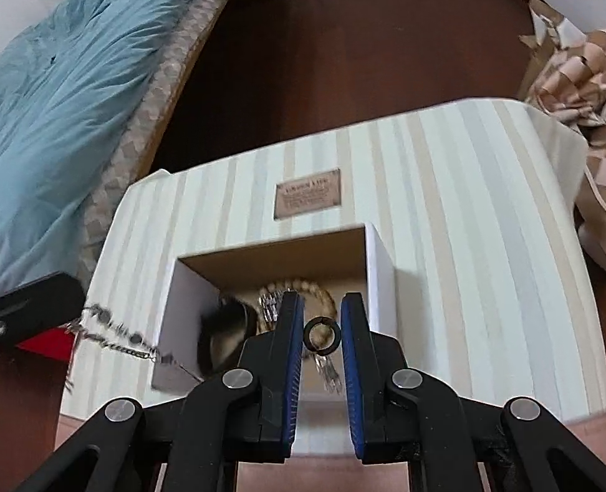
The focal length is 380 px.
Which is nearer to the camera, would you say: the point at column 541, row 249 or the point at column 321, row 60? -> point at column 541, row 249
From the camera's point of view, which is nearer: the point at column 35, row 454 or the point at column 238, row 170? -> point at column 238, row 170
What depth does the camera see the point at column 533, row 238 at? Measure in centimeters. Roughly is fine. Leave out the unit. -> 28
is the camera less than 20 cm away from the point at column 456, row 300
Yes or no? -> No.
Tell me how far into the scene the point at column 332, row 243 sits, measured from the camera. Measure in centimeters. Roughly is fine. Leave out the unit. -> 29
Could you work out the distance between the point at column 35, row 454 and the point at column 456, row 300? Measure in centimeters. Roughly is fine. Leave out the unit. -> 144
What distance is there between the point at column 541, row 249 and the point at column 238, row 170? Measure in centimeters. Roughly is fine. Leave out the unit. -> 35
